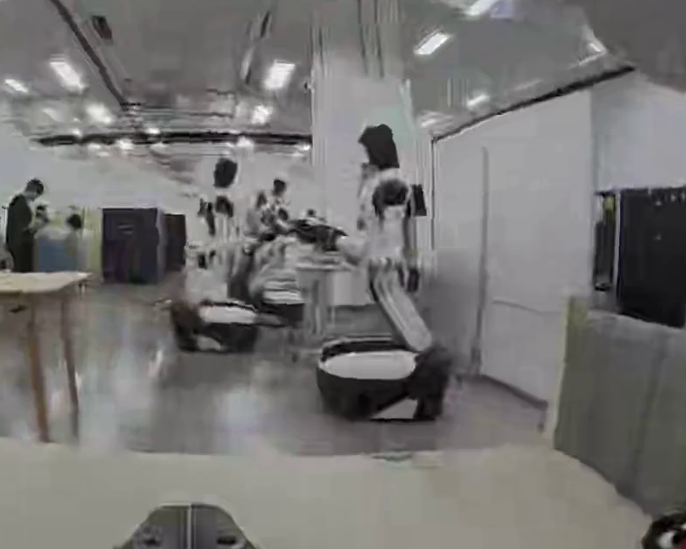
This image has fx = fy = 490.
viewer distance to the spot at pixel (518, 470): 103.5 centimeters
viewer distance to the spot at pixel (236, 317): 370.7 centimeters
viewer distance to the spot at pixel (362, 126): 592.9 centimeters
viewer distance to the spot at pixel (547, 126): 278.4 centimeters
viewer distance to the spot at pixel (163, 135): 787.8 centimeters
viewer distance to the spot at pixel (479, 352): 341.7 centimeters
